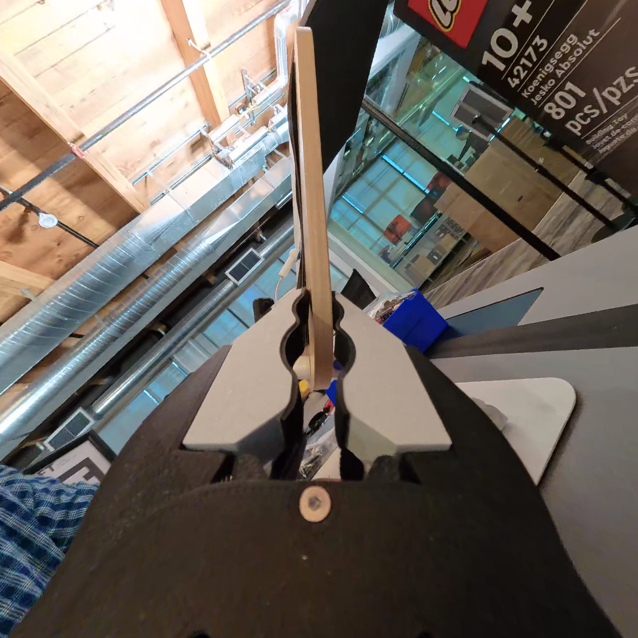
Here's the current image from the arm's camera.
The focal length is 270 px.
**Distance of the black Lego box located at x=552, y=69 from the lens?**
0.12m.

**the depth at the spot at pixel x=139, y=137?**
It's about 2.58m away.

**does the camera sit more than 5m from the spot at pixel x=5, y=353**
No

